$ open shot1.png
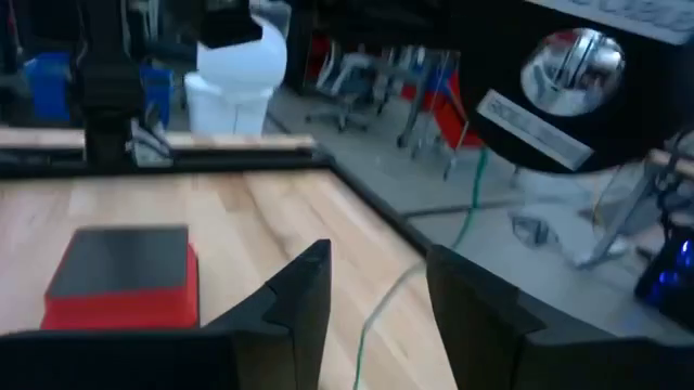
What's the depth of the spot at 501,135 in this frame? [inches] 5.0
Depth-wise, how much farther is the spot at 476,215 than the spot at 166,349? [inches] 97.5
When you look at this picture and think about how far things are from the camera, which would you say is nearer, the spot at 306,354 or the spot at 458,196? spot at 306,354
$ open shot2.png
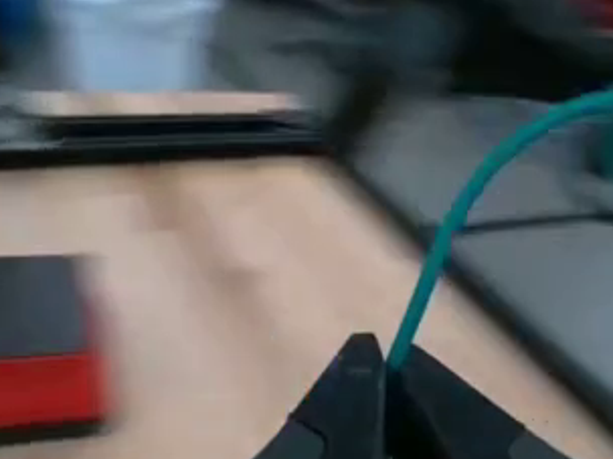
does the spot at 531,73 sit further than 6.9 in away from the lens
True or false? true
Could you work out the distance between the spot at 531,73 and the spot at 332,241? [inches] 14.0
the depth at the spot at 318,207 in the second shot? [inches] 25.0
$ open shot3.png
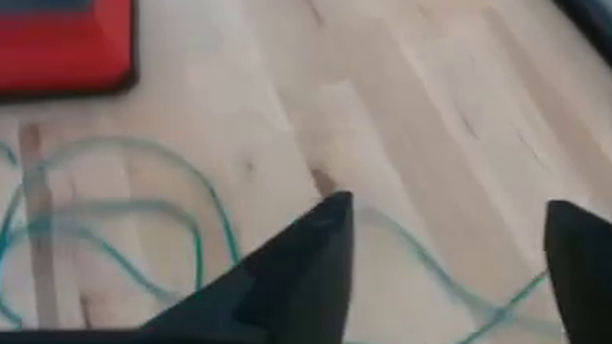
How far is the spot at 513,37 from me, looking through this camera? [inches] 14.2
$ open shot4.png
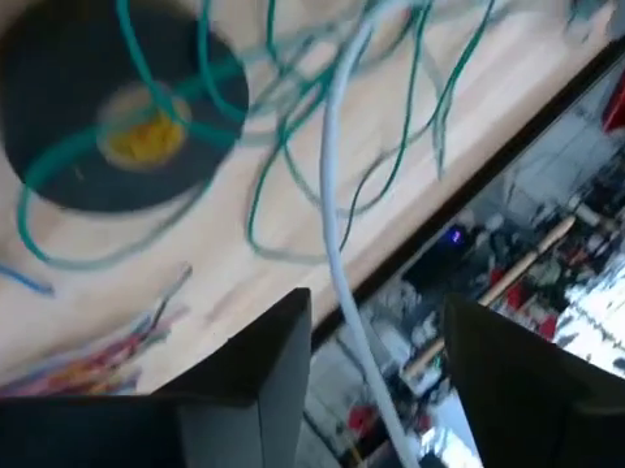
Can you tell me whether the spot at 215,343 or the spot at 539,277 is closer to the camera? spot at 215,343
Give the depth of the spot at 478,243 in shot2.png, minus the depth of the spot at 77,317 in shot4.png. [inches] 78.8
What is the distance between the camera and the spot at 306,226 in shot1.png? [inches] 19.6
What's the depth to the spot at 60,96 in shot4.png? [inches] 4.5
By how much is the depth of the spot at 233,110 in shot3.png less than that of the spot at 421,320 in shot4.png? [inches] 86.5
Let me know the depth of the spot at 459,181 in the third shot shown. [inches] 11.7
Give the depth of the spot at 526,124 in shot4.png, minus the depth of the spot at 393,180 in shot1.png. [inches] -90.5
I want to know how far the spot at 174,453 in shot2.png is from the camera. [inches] 14.1
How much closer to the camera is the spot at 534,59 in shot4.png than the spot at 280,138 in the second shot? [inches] 14.7
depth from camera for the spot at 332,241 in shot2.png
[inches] 23.0
